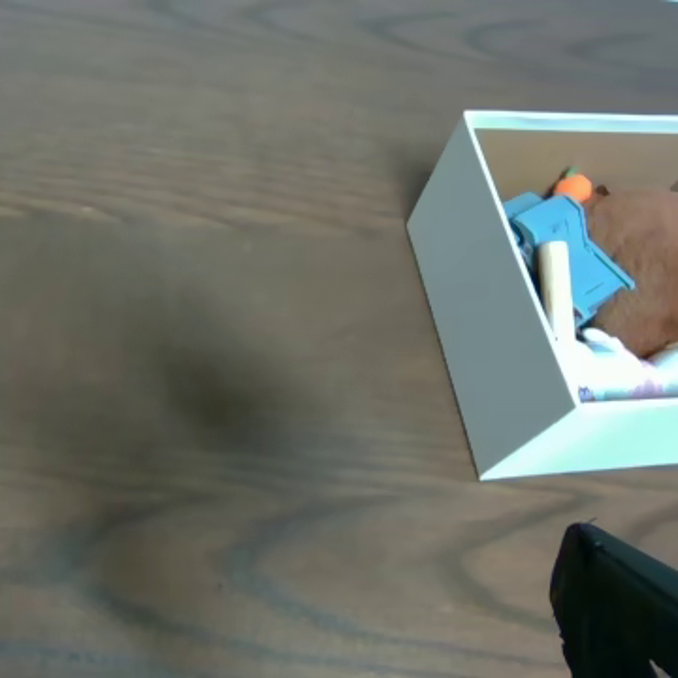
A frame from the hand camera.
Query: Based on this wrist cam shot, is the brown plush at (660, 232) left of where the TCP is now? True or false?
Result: False
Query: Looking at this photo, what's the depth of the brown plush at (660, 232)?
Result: 0.34 m
